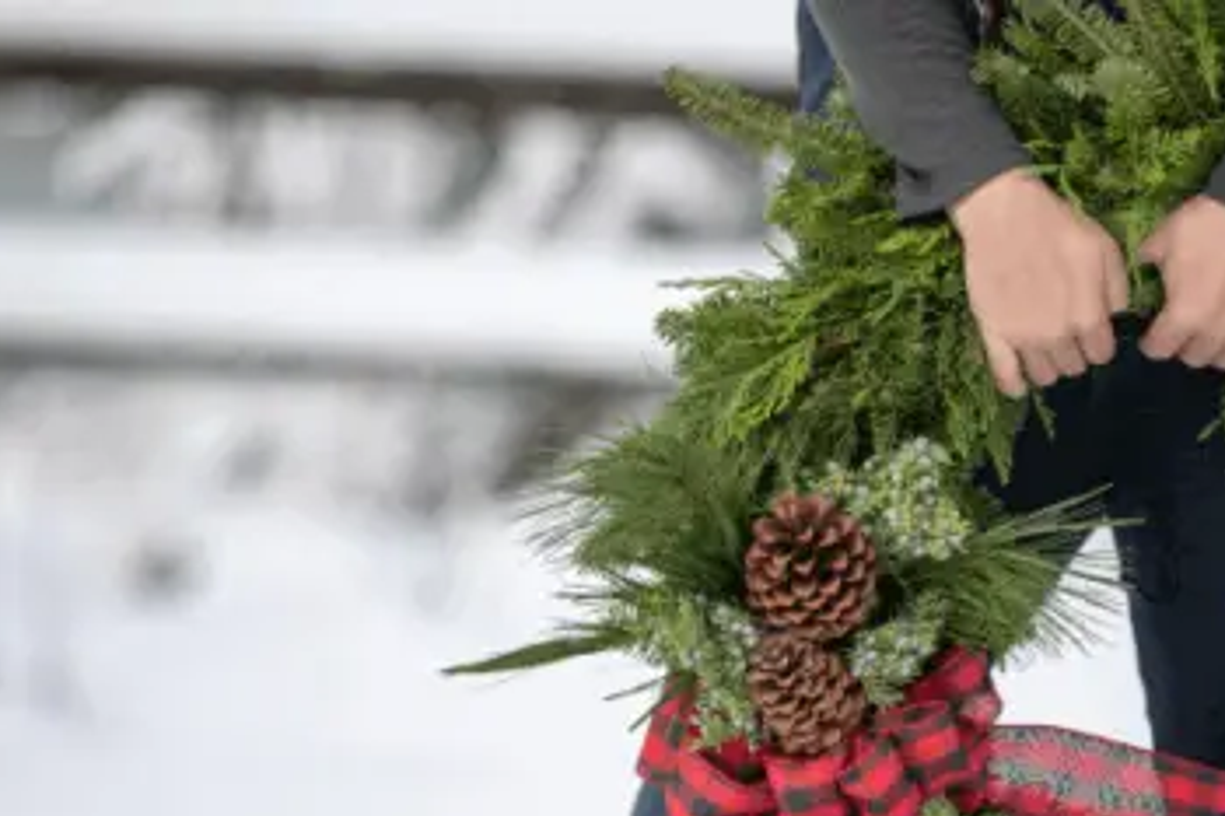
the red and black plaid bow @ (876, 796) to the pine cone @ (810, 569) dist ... 0.4 ft.
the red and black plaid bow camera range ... 6.0 ft.
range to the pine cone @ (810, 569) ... 5.9 ft.
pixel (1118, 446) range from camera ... 6.4 ft.
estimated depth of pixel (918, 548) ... 6.0 ft.
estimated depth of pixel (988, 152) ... 6.0 ft.
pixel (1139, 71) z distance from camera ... 6.0 ft.
